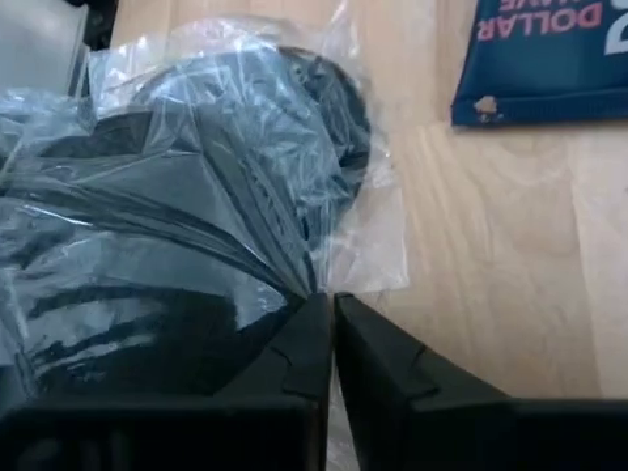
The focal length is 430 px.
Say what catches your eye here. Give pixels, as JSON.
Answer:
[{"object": "navy packet", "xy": [576, 52]}]

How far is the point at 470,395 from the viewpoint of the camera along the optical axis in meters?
0.058

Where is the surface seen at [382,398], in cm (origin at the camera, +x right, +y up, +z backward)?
(1.1, -2.6, -6.7)

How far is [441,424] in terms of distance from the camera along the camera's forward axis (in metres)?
0.048

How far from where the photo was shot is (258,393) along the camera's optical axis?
0.189ft

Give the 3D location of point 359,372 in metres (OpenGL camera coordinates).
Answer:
(0.008, -0.026, -0.080)

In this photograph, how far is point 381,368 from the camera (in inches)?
2.66

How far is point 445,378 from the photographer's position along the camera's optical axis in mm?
63

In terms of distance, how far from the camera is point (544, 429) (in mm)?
36

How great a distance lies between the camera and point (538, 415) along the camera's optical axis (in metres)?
0.035

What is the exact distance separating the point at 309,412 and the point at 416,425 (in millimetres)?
26

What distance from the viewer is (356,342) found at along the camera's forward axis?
8.2 cm
